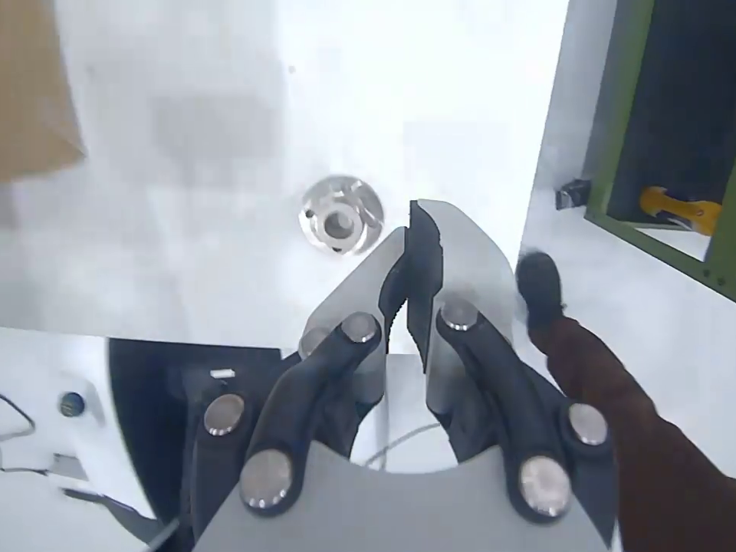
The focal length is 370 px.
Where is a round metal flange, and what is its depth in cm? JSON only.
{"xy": [340, 217], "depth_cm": 23.6}
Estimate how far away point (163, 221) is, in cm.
25.1
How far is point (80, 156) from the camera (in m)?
0.230
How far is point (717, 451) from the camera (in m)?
1.186
